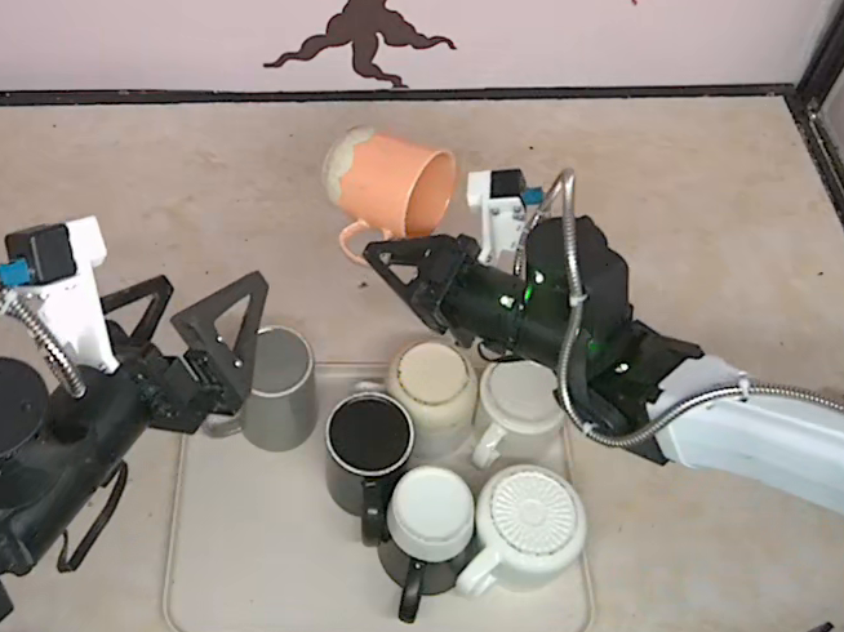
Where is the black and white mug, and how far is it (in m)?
(431, 517), 0.787 m
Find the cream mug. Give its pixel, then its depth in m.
(438, 378), 0.875 m
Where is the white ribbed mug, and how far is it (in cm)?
(532, 517), 79.8 cm
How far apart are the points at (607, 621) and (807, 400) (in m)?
0.374
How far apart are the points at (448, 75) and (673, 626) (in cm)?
70.1
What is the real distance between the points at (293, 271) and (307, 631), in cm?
38.9
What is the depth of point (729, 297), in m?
1.036
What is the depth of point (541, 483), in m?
0.810
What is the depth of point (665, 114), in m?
1.215
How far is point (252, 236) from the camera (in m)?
1.103
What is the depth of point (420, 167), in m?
0.786
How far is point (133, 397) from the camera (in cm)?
54.7
